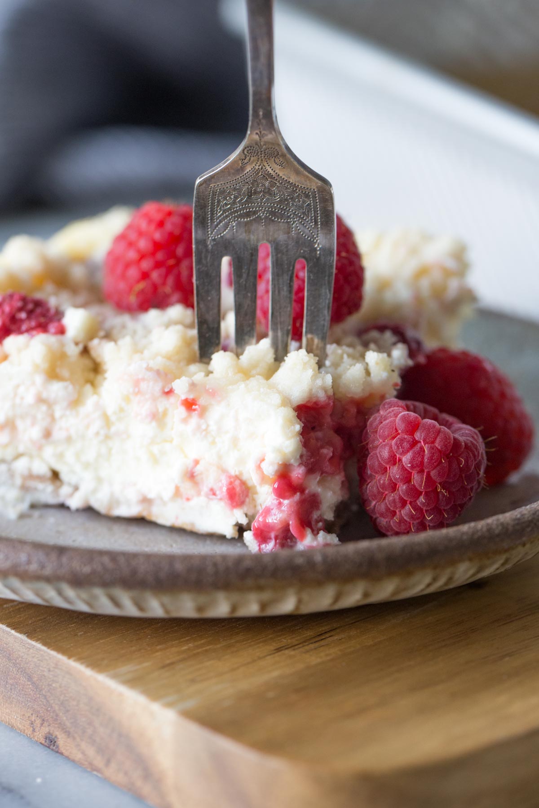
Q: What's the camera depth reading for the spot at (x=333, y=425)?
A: 249 mm
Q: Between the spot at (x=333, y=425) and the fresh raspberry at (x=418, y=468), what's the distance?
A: 21 mm
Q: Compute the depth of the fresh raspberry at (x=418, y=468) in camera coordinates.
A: 234 mm
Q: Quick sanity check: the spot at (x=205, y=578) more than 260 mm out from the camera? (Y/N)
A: N
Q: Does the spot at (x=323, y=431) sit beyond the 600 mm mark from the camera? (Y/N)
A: N
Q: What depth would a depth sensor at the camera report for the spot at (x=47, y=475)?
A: 260 mm
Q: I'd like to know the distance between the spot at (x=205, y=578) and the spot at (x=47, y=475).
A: 63 mm
